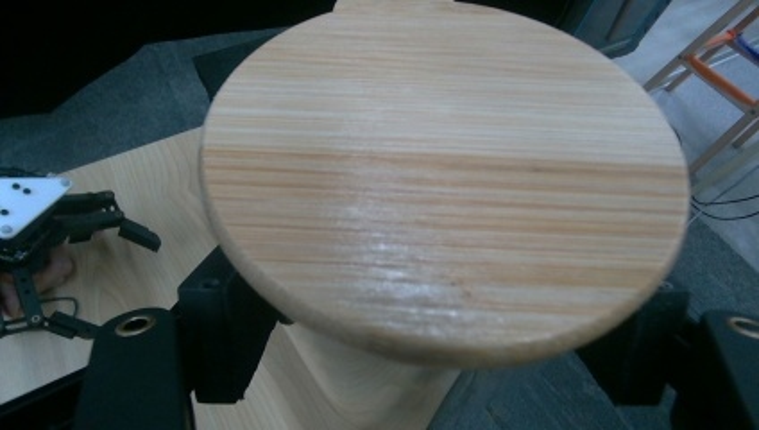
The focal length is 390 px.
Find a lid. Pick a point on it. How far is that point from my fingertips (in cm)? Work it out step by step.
Where the fingertips would meet: pixel (410, 237), depth ≈ 11.2 cm
Lid: pixel (443, 171), depth ≈ 6.2 cm
Ahead = object depth − fingertip depth = 6.2 − 11.2 = -5.0 cm
Right of the fingertips ≈ 0.1 cm
Down from the fingertips ≈ -1.4 cm
Total distance = √(ahead² + right² + down²) = √((-5.0)² + 0.1² + (-1.4)²) = 5.2 cm
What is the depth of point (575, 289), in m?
0.053
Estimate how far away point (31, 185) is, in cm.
30.6
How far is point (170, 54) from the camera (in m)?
1.509
